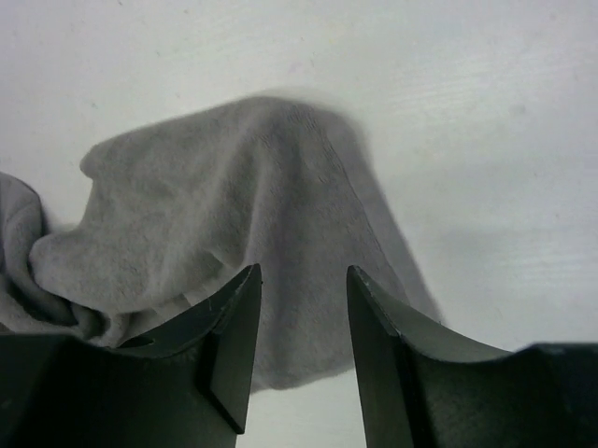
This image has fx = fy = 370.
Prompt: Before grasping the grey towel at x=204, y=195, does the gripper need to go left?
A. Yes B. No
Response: A

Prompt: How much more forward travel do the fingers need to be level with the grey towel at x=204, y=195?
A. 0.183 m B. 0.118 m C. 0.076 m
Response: B

